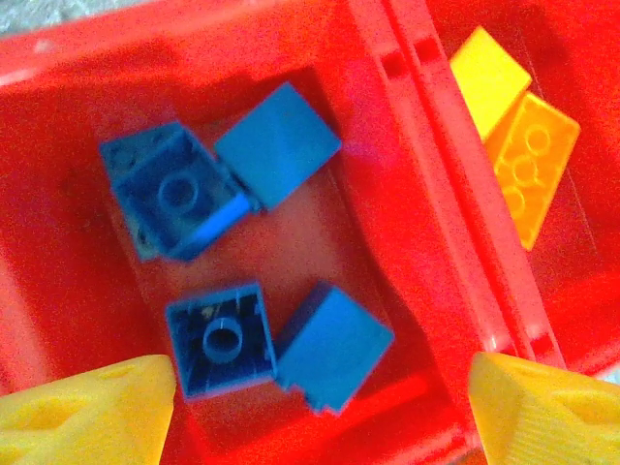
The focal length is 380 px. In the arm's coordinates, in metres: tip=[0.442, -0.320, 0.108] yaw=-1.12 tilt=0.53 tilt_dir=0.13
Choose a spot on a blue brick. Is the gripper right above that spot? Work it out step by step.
Blue brick: at (330, 346)
Going straight down, the gripper lands at: (296, 335)
Gap right in the picture ≈ 0.013 m
Gap up in the picture ≈ -0.004 m
Picture right, in the arm's axes = (cos(yaw), sin(yaw)) = (cos(-1.12), sin(-1.12)) = (0.436, -0.900)
Picture up, in the arm's axes = (-sin(yaw), cos(yaw)) = (0.900, 0.436)
Move = gap right × picture right + gap up × picture up = 0.013 × (0.436, -0.900) + (-0.004) × (0.900, 0.436) = (0.002, -0.013) m
Goal = tip + move = (0.442, -0.320) + (0.002, -0.013) = (0.444, -0.333) m
Distance to move = √(0.002² + (-0.013)²) = 0.013 m
Lined up (within 0.02 m)? 0.013 < 0.02, so yes
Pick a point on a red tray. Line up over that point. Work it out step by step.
Red tray: at (403, 222)
Going straight down, the gripper lands at: (296, 335)
Gap right in the picture ≈ 0.034 m
Gap up in the picture ≈ 0.040 m
Picture right, in the arm's axes = (cos(yaw), sin(yaw)) = (cos(-1.12), sin(-1.12)) = (0.436, -0.900)
Picture up, in the arm's axes = (-sin(yaw), cos(yaw)) = (0.900, 0.436)
Move = gap right × picture right + gap up × picture up = 0.034 × (0.436, -0.900) + 0.040 × (0.900, 0.436) = (0.051, -0.013) m
Goal = tip + move = (0.442, -0.320) + (0.051, -0.013) = (0.493, -0.333) m
Distance to move = √(0.051² + (-0.013)²) = 0.053 m
Lined up to begin with (within 0.02 m)? 0.053 ≥ 0.02, so no
